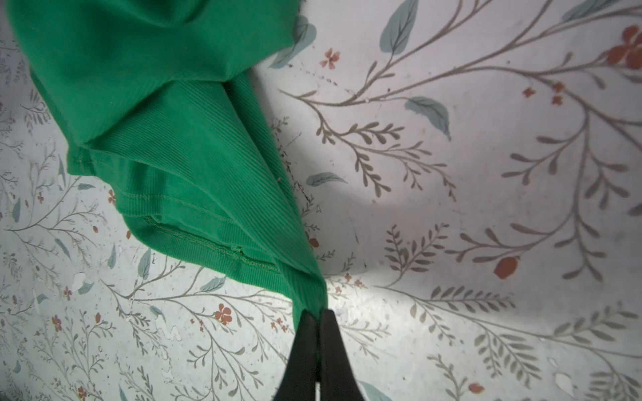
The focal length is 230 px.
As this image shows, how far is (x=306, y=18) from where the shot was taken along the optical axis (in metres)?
0.130

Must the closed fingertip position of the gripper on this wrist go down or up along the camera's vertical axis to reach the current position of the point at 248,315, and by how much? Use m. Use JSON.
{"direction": "down", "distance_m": 0.029}

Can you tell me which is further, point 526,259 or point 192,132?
point 192,132

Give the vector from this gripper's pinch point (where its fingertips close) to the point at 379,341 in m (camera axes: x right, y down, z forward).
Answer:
(0.035, 0.028, 0.034)

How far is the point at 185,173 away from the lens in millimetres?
141

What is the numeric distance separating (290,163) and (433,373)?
135 mm

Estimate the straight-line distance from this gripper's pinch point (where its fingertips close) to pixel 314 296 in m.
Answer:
0.023

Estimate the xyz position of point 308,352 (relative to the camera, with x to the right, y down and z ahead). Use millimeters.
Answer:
(-3, 46, 69)

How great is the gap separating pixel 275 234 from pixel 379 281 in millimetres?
63

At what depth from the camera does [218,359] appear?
171 mm

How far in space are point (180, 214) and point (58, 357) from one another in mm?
269

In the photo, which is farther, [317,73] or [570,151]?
[317,73]

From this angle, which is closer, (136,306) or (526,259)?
(526,259)

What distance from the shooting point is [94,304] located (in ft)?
0.735

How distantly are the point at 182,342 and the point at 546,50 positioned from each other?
11.22 inches

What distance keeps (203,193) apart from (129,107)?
6.2cm

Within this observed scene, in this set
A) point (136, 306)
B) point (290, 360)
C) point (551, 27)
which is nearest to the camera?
point (290, 360)

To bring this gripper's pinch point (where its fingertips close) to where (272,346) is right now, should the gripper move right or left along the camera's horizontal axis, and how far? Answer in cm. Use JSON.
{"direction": "left", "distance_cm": 3.1}

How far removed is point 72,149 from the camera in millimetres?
198

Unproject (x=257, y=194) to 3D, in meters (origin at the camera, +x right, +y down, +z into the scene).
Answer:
(-0.034, 0.000, 0.125)

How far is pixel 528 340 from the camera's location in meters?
0.104

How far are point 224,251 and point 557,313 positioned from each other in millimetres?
182

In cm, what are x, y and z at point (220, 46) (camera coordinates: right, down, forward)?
(-6.1, -8.5, 13.7)

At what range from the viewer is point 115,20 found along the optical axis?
138 millimetres

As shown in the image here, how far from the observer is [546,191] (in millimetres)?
99

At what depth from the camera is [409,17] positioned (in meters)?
0.112

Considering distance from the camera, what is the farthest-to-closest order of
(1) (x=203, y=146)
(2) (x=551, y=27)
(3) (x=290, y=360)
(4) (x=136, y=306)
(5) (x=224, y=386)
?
1. (4) (x=136, y=306)
2. (5) (x=224, y=386)
3. (1) (x=203, y=146)
4. (2) (x=551, y=27)
5. (3) (x=290, y=360)
